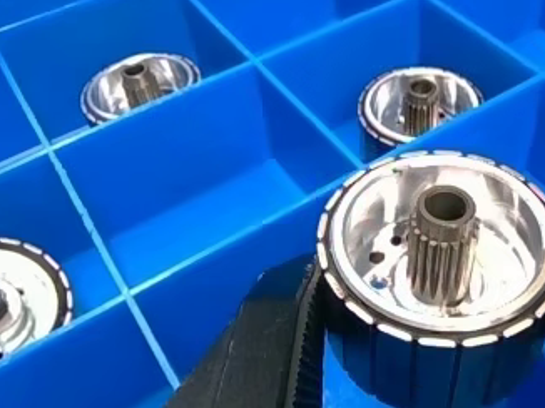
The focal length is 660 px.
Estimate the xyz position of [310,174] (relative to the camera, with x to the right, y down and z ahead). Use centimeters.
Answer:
(1.1, -0.8, 18.5)

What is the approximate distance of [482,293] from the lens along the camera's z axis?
86 millimetres

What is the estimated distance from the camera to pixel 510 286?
0.280 feet

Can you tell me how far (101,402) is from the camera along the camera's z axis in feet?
0.493

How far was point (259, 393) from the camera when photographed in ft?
0.222

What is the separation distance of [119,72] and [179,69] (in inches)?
0.69

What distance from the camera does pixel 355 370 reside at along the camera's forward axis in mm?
93

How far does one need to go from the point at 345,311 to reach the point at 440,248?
15 millimetres

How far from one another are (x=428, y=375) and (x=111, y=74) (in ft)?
0.482

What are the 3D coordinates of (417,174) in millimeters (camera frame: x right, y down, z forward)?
(22, -4, 98)

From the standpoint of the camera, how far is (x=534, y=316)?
3.14 inches

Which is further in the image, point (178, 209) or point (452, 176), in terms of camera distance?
point (178, 209)

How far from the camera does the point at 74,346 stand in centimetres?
13.6

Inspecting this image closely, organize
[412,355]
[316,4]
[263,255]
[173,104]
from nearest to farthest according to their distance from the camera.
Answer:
[412,355]
[263,255]
[173,104]
[316,4]

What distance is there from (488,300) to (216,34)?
0.136 meters

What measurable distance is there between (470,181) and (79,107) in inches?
5.79

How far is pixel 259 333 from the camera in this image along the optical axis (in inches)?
2.97

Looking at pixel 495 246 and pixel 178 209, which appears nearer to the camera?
pixel 495 246

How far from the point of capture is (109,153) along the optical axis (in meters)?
0.175

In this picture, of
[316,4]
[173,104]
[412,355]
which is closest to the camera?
[412,355]

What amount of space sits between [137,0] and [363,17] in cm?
6.7

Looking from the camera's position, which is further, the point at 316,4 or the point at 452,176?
the point at 316,4

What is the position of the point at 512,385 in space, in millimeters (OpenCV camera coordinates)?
(33, 25, 88)
